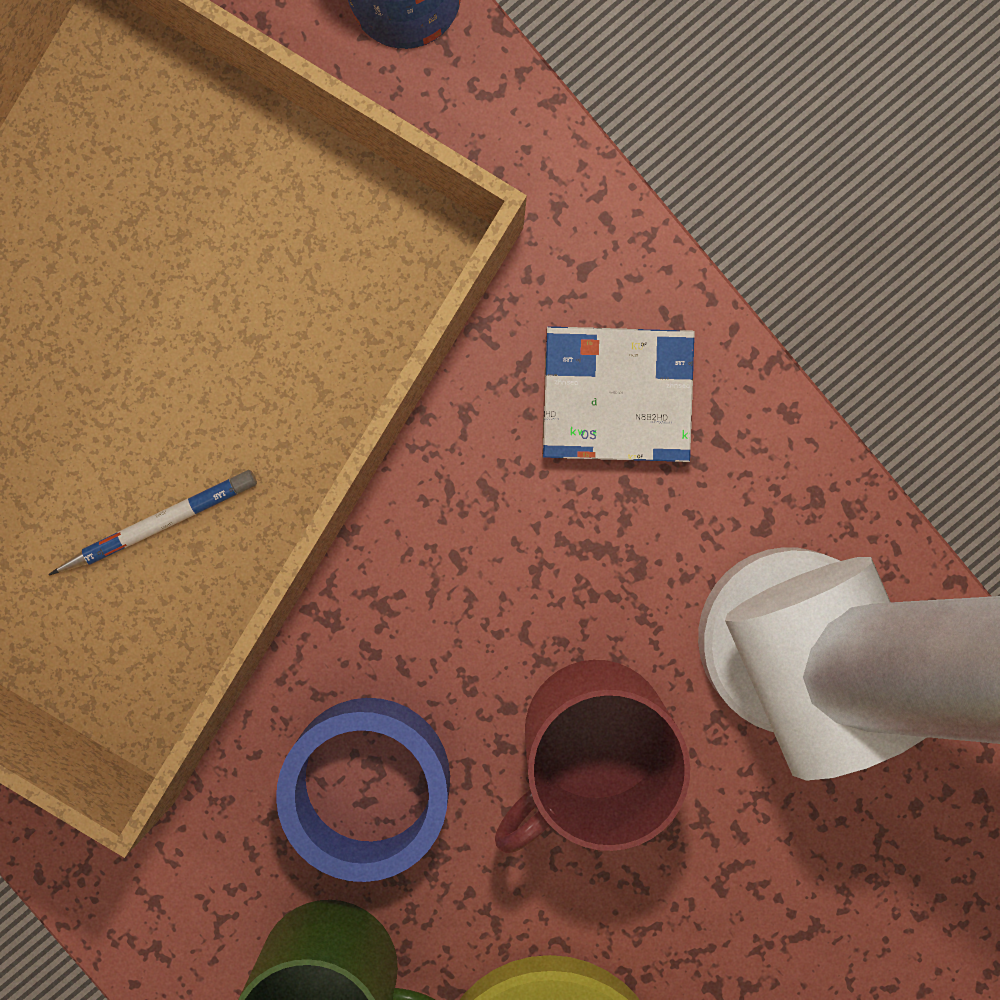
Any idea how wide the box at pixel <618, 394> is? Around 8.5 centimeters.
Could you tell me whether the roll of tape would fit into a gap 6 centimeters wide? No.
From the camera, how far is the roll of tape? Around 88.6 centimeters.
Report the point-to-point distance between the box at pixel <618, 394> and the roll of tape at pixel <342, 848>. Around 30.8 centimeters.
